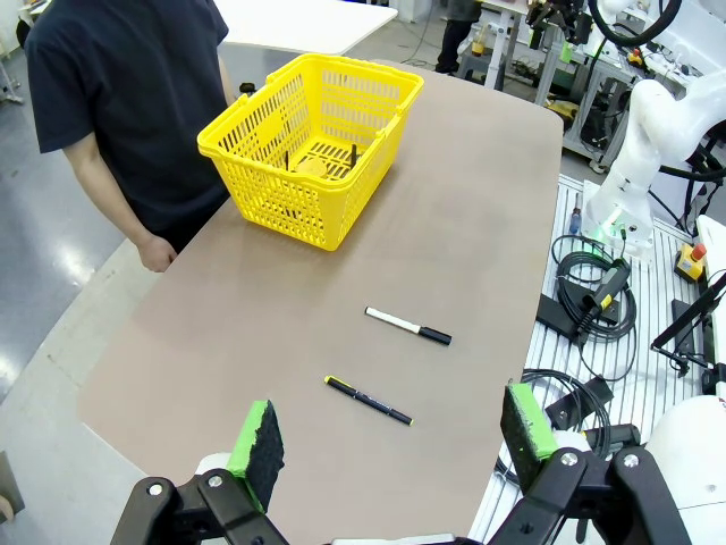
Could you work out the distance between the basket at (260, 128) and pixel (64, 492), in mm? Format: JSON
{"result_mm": 1528}
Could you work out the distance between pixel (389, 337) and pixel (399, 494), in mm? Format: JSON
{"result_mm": 228}
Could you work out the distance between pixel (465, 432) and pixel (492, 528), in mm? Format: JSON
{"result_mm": 213}
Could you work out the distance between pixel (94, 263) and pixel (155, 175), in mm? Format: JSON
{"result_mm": 1399}
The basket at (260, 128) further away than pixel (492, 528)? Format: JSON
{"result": true}
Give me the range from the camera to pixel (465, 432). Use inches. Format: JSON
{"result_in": 20.6}
